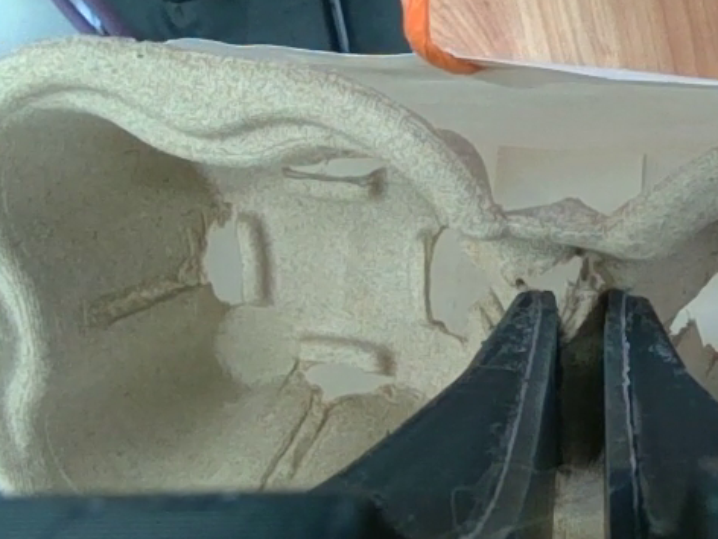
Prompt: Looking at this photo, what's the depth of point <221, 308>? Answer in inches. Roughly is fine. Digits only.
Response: 8

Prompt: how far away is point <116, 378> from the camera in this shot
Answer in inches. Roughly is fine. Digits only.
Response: 8

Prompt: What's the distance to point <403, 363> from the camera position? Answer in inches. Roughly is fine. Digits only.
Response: 8

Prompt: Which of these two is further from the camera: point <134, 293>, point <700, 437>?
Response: point <134, 293>

